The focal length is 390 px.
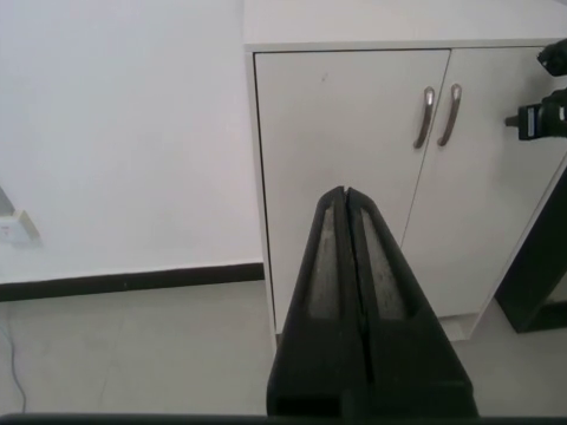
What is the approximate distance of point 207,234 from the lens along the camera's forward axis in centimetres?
101.5

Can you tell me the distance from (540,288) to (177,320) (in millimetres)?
916

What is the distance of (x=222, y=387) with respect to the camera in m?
0.93

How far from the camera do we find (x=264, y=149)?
1.687 ft

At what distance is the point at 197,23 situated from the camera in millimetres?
677

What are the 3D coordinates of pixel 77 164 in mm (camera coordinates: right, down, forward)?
(-428, -100, 842)

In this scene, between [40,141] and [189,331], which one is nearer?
[40,141]

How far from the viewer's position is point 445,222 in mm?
674

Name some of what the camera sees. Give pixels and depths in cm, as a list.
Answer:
- cabinet (339, 154): 54.1 cm

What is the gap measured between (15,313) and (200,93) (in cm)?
80.6

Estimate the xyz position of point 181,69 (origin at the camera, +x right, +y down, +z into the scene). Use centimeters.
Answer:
(-18.5, -26.2, 72.6)

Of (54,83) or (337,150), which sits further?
(54,83)

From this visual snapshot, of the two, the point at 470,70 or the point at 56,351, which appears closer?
the point at 470,70

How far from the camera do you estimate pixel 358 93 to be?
48.3 cm

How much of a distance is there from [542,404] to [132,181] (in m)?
1.10

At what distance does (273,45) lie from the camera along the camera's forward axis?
0.43m

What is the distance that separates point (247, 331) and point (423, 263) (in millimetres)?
512

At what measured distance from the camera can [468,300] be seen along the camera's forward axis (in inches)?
34.05
